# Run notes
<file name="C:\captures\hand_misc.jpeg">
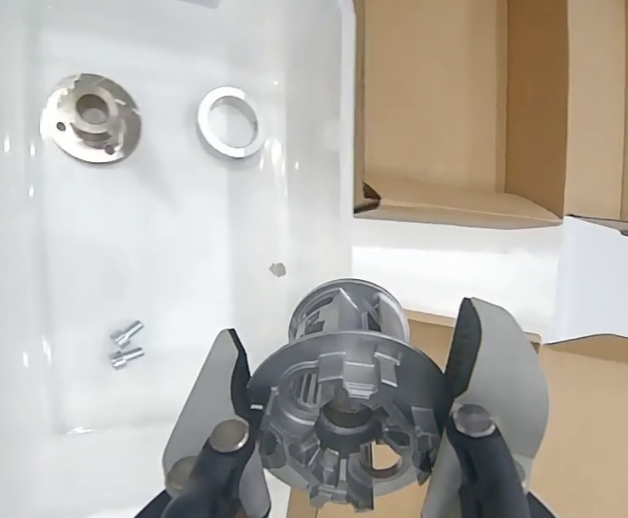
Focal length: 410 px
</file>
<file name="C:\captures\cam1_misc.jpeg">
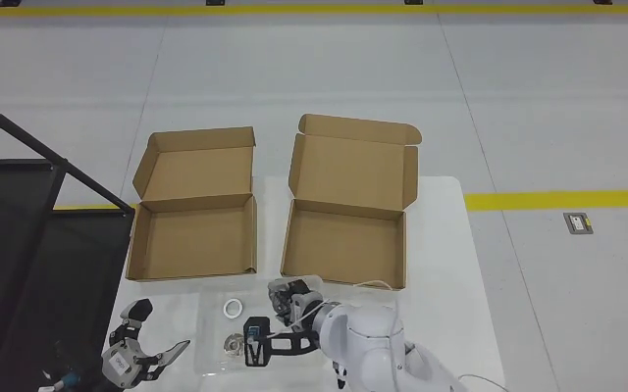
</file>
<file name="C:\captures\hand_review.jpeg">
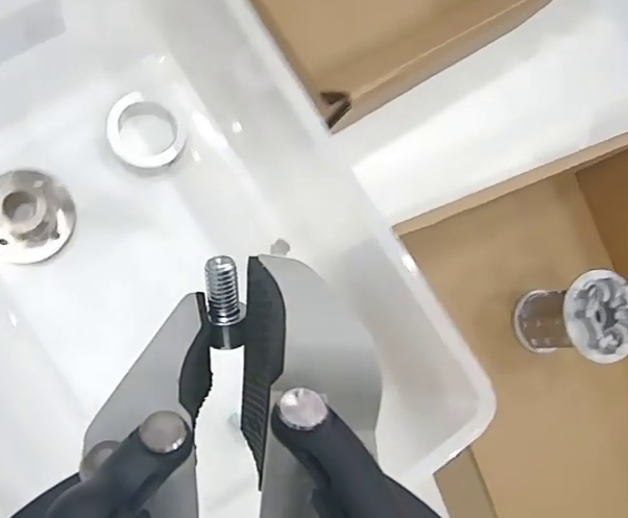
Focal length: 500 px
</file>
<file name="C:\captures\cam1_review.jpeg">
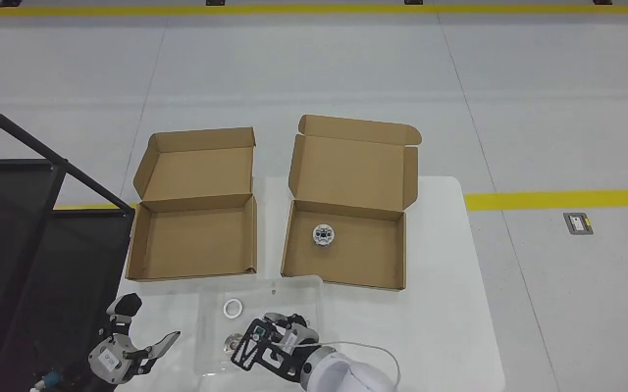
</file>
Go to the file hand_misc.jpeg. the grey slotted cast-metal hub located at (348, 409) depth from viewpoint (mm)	108
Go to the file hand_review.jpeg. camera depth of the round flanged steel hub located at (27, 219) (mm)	277
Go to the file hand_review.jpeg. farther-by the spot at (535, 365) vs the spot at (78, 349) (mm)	88
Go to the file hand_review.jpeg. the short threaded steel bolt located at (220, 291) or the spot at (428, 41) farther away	spot at (428, 41)
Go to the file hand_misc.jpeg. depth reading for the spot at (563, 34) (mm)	375
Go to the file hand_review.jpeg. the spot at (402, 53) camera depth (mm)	322
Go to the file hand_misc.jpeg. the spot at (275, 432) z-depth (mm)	106
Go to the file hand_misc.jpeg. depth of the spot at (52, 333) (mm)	286
